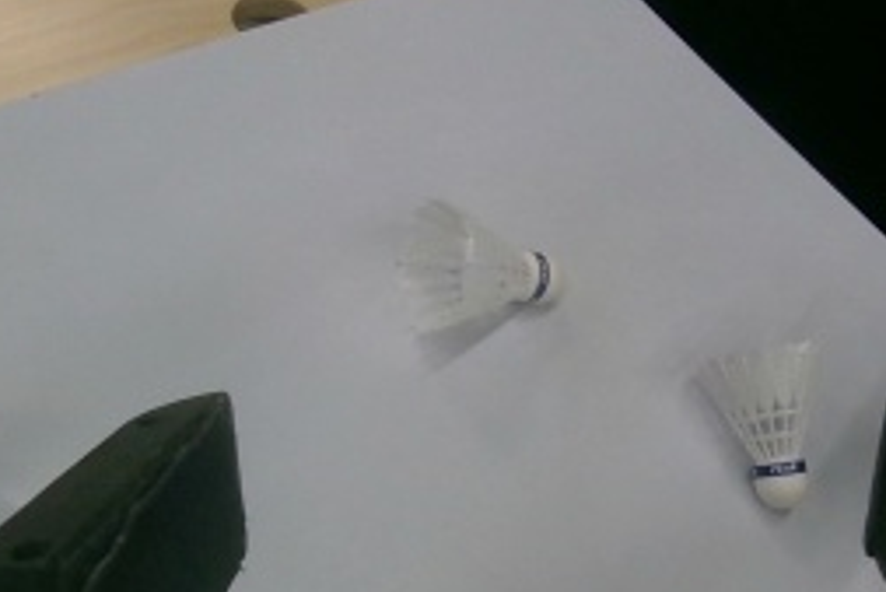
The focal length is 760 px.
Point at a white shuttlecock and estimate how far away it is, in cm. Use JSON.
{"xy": [467, 274], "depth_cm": 33.4}
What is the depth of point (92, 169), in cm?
35.0
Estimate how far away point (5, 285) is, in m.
0.32
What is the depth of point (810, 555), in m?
0.38
